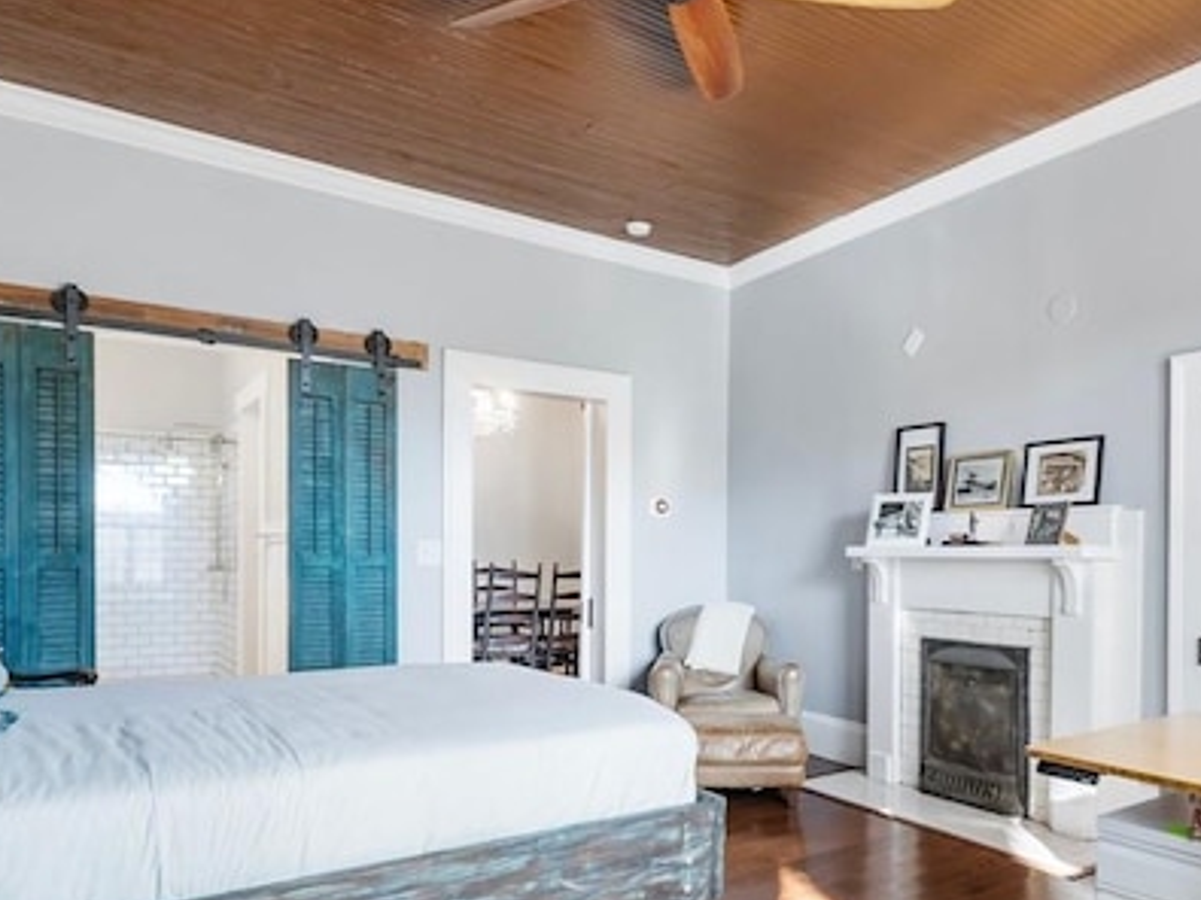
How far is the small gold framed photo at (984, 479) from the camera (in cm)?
434.0
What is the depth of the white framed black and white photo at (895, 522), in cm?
463.9
